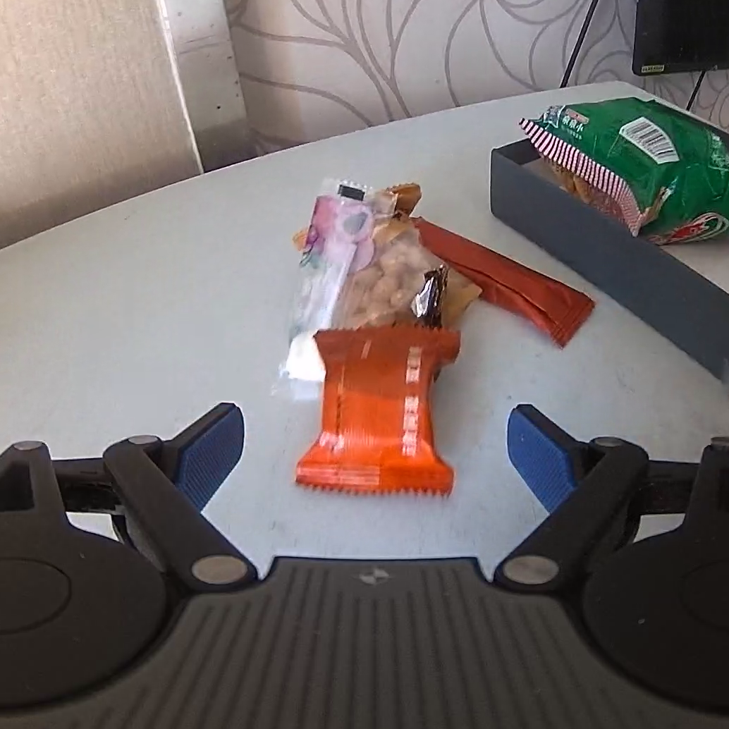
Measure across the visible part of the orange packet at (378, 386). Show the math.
Real size ≈ 6.2 cm
Endpoints: (373, 493), (381, 327)
Apparent size = √((381 - 373)² + (493 - 327)²) = 166 px
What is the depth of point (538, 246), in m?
0.283
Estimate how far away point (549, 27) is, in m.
0.556
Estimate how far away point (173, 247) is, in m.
0.320
